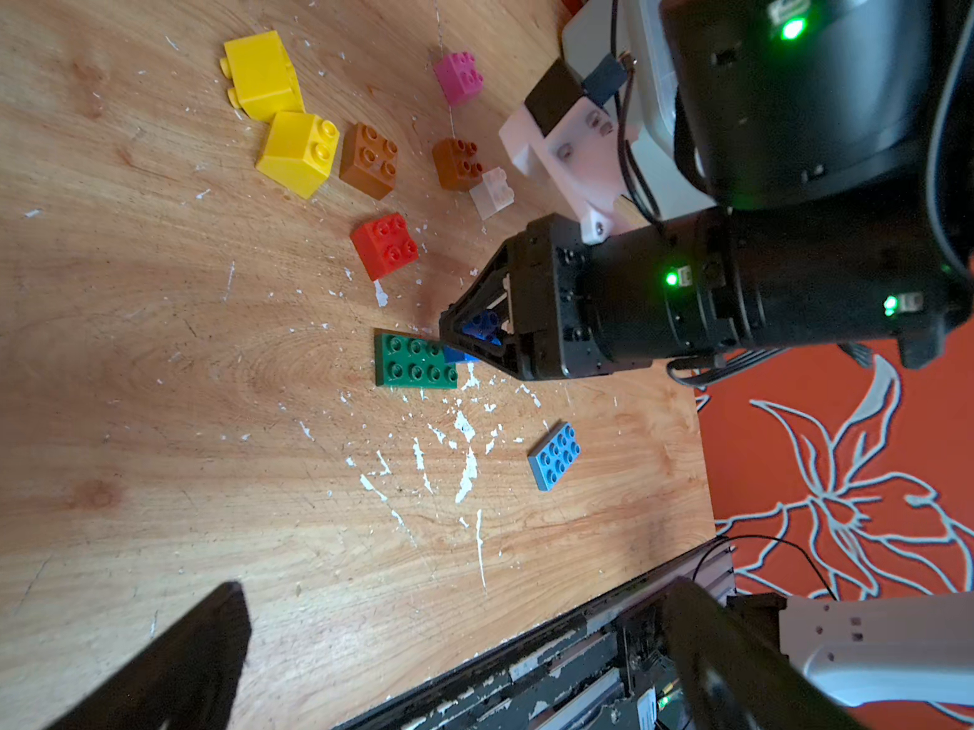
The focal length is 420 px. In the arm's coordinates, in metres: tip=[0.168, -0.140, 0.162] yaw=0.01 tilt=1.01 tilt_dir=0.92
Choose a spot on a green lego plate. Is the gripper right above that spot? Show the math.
Green lego plate: pixel (411, 366)
Going straight down, the gripper lands at: (232, 540)
Gap right in the picture ≈ 0.095 m
Gap up in the picture ≈ 0.095 m
Picture right, in the arm's axes = (cos(yaw), sin(yaw)) = (cos(0.01), sin(0.01)) = (1.000, 0.010)
Picture up, in the arm's axes = (-sin(yaw), cos(yaw)) = (-0.010, 1.000)
Move = gap right × picture right + gap up × picture up = 0.095 × (1.000, 0.010) + 0.095 × (-0.010, 1.000) = (0.094, 0.096) m
Target = tip + move = (0.168, -0.140) + (0.094, 0.096) = (0.262, -0.044) m
Length of the move = √(0.094² + 0.096²) = 0.134 m
Lined up (within 0.02 m)? 0.134 ≥ 0.02, so no
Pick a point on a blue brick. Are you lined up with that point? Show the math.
Blue brick: pixel (557, 451)
Going straight down, the gripper lands at: (232, 540)
Gap right in the picture ≈ 0.260 m
Gap up in the picture ≈ 0.050 m
Picture right, in the arm's axes = (cos(yaw), sin(yaw)) = (cos(0.01), sin(0.01)) = (1.000, 0.010)
Picture up, in the arm's axes = (-sin(yaw), cos(yaw)) = (-0.010, 1.000)
Move = gap right × picture right + gap up × picture up = 0.260 × (1.000, 0.010) + 0.050 × (-0.010, 1.000) = (0.260, 0.053) m
Target = tip + move = (0.168, -0.140) + (0.260, 0.053) = (0.428, -0.087) m
Length of the move = √(0.260² + 0.053²) = 0.265 m
Lined up (within 0.02 m)? 0.265 ≥ 0.02, so no
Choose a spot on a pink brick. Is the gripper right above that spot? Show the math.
Pink brick: pixel (461, 82)
Going straight down, the gripper lands at: (232, 540)
Gap right in the picture ≈ 0.132 m
Gap up in the picture ≈ 0.334 m
Picture right, in the arm's axes = (cos(yaw), sin(yaw)) = (cos(0.01), sin(0.01)) = (1.000, 0.010)
Picture up, in the arm's axes = (-sin(yaw), cos(yaw)) = (-0.010, 1.000)
Move = gap right × picture right + gap up × picture up = 0.132 × (1.000, 0.010) + 0.334 × (-0.010, 1.000) = (0.129, 0.335) m
Target = tip + move = (0.168, -0.140) + (0.129, 0.335) = (0.297, 0.195) m
Length of the move = √(0.129² + 0.335²) = 0.359 m
Lined up (within 0.02 m)? 0.359 ≥ 0.02, so no
